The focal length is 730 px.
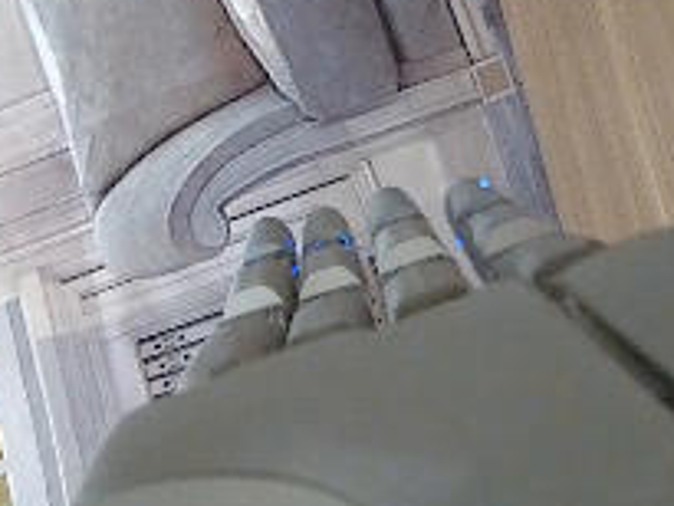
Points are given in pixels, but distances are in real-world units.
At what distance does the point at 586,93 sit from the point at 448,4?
0.576 feet

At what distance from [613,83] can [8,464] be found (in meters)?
0.486

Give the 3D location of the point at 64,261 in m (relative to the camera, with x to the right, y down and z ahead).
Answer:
(-0.222, 0.007, 0.567)

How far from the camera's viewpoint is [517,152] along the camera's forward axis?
1.891 feet

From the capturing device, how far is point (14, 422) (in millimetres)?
560

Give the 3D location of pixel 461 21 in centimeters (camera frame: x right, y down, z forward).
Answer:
(9.3, -16.8, 58.1)

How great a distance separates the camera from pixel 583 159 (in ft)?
1.564

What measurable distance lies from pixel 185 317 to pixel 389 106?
21.7 cm

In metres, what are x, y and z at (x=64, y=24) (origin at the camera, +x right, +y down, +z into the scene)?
(-0.227, -0.174, 0.561)

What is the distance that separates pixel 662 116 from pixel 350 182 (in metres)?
0.252

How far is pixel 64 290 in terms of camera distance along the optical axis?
1.855 ft

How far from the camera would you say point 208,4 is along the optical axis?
0.569 metres

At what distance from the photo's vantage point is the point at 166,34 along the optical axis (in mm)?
569

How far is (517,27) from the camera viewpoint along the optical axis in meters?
0.532

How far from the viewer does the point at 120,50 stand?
568 millimetres

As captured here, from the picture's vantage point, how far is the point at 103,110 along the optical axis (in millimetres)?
574
